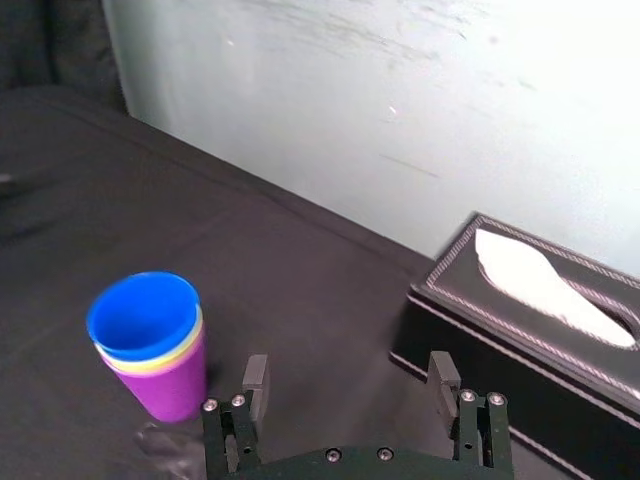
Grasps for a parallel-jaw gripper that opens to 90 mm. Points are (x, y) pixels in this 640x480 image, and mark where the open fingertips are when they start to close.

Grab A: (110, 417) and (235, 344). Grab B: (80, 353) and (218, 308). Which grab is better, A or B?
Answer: B

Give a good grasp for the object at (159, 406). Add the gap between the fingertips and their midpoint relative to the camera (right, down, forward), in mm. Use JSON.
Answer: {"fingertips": [[84, 366], [217, 312]], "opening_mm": 87, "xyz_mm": [-112, 61, 261]}

